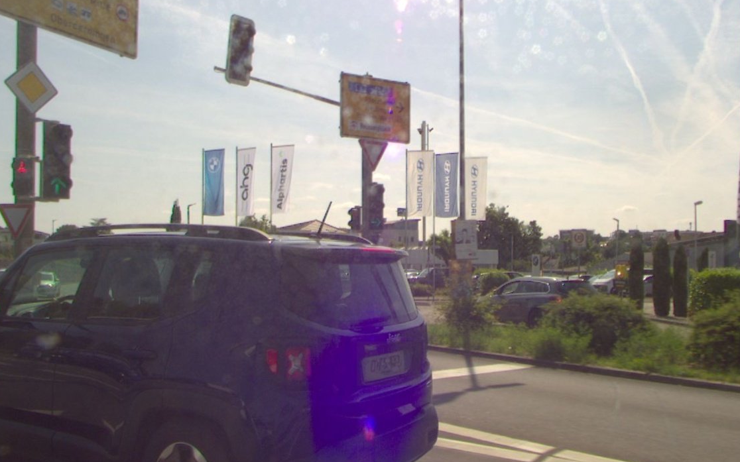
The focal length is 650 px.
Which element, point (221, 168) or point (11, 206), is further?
point (221, 168)

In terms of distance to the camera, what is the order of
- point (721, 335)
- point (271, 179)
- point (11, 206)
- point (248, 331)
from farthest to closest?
point (271, 179) → point (11, 206) → point (721, 335) → point (248, 331)

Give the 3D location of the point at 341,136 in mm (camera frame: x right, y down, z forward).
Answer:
(-681, -2194, 15790)

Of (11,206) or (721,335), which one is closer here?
(721,335)

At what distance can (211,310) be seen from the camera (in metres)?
3.31

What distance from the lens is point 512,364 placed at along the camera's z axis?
34.4 feet

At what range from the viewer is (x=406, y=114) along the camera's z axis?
1675 cm

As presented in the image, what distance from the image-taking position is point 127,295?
3.64 metres

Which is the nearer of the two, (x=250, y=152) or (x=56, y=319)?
(x=56, y=319)

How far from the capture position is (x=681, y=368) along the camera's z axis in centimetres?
893

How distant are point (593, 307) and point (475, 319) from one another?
2841 millimetres

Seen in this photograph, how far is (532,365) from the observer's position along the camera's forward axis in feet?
34.3

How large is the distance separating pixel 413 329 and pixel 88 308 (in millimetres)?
2291

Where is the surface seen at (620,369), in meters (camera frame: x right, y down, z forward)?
(3.67, 1.95, 9.47)

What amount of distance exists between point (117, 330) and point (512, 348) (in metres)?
8.82

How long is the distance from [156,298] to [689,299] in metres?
25.0

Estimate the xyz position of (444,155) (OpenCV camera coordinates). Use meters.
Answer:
(4.30, -4.20, 37.74)

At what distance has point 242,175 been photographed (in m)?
36.4

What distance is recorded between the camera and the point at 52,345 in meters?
3.80

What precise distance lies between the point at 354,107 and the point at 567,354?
26.9ft

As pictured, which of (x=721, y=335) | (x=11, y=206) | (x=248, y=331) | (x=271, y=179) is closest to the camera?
(x=248, y=331)

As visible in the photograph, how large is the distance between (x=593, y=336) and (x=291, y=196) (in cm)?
2595

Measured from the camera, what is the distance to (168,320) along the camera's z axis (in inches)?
141
